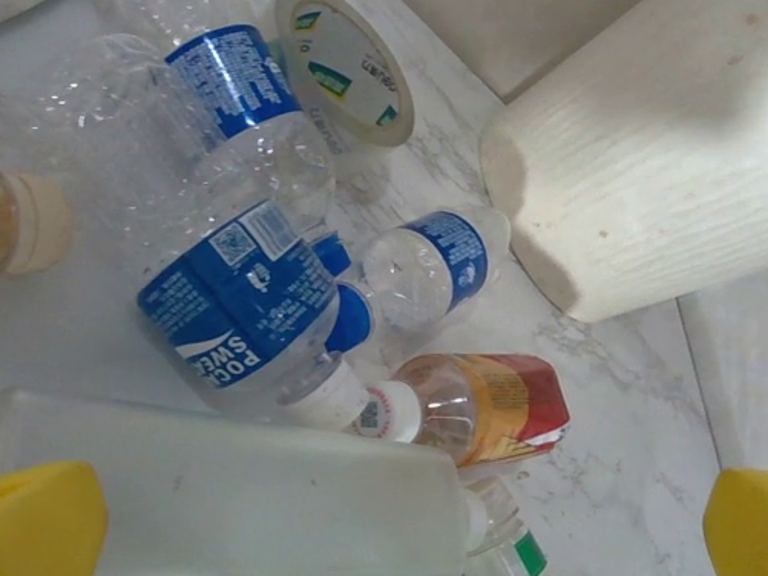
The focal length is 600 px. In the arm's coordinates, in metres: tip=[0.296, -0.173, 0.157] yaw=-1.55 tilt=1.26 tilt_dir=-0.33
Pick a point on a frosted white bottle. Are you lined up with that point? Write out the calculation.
Frosted white bottle: pixel (235, 515)
Where the gripper would land, going straight down: (136, 565)
Error right in the image ≈ 0.024 m
Error up in the image ≈ 0.017 m
Image right, in the arm's axes = (cos(yaw), sin(yaw)) = (cos(-1.55), sin(-1.55)) = (0.021, -1.000)
Image up, in the arm's axes = (-sin(yaw), cos(yaw)) = (1.000, 0.021)
Move = error right × image right + error up × image up = 0.024 × (0.021, -1.000) + 0.017 × (1.000, 0.021) = (0.018, -0.024) m
Goal = tip + move = (0.296, -0.173) + (0.018, -0.024) = (0.314, -0.197) m
Distance to move = √(0.018² + (-0.024)²) = 0.030 m
Lined up (within 0.02 m)? 0.030 ≥ 0.02, so no
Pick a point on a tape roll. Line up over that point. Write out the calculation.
Tape roll: pixel (347, 78)
Where the gripper would land, going straight down: (136, 565)
Error right in the image ≈ 0.072 m
Error up in the image ≈ 0.298 m
Image right, in the arm's axes = (cos(yaw), sin(yaw)) = (cos(-1.55), sin(-1.55)) = (0.021, -1.000)
Image up, in the arm's axes = (-sin(yaw), cos(yaw)) = (1.000, 0.021)
Move = error right × image right + error up × image up = 0.072 × (0.021, -1.000) + 0.298 × (1.000, 0.021) = (0.300, -0.066) m
Goal = tip + move = (0.296, -0.173) + (0.300, -0.066) = (0.596, -0.239) m
Distance to move = √(0.300² + (-0.066)²) = 0.307 m
Lined up before moving (within 0.02 m)? 0.307 ≥ 0.02, so no
